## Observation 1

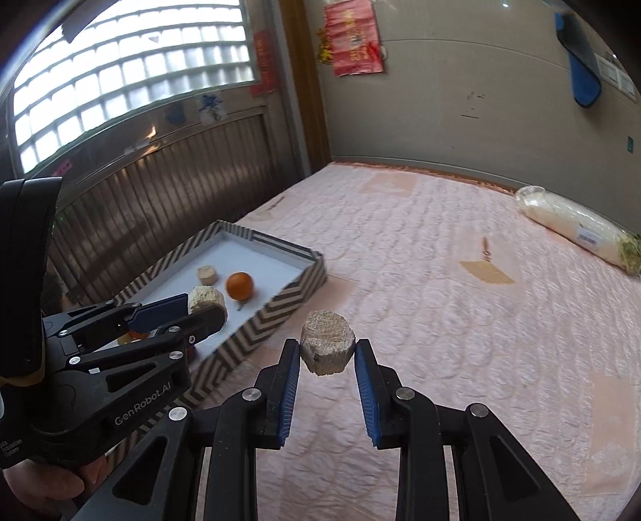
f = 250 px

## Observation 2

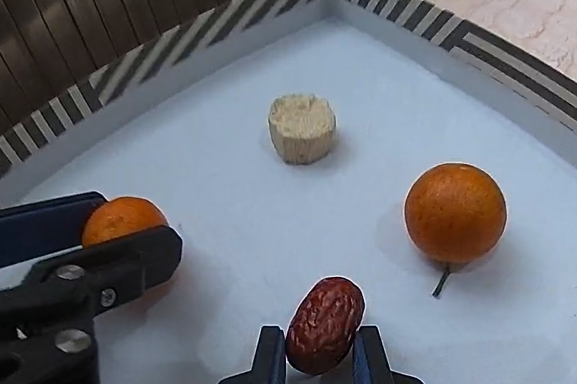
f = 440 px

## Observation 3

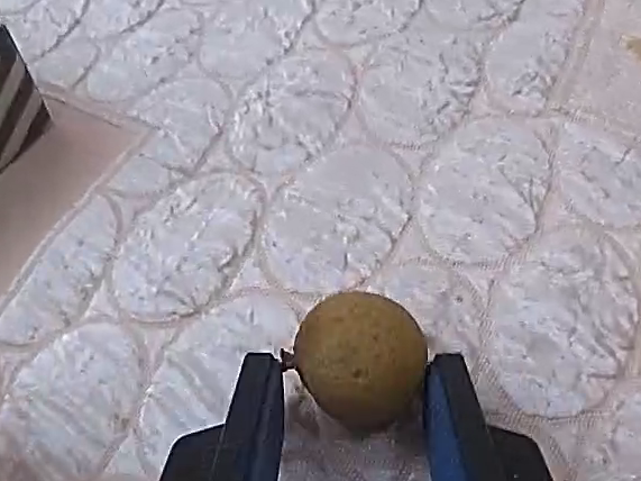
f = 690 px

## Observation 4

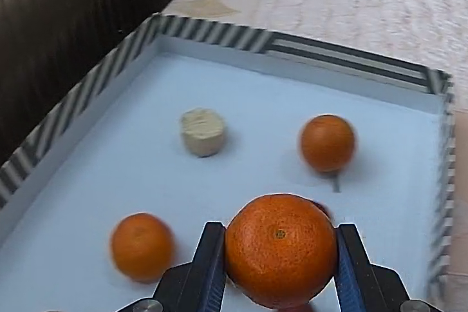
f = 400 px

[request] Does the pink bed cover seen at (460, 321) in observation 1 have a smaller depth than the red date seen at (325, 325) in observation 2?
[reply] no
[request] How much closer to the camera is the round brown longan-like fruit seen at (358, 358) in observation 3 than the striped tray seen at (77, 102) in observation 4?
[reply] 11.6 cm
